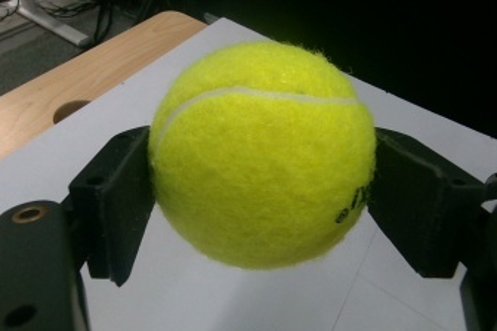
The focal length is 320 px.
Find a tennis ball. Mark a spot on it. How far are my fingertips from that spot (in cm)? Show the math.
Where the fingertips would meet: at (252, 163), depth ≈ 10.8 cm
Tennis ball: at (262, 136), depth ≈ 8.0 cm
Forward = object depth − fingertip depth = 8.0 − 10.8 = -2.8 cm
Right of the fingertips ≈ 0.1 cm
Down from the fingertips ≈ -0.6 cm
Distance = √(forward² + right² + down²) = √((-2.8)² + 0.1² + (-0.6)²) = 2.9 cm
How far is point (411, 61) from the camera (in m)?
0.835
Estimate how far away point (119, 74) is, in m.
0.398
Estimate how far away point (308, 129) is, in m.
0.081
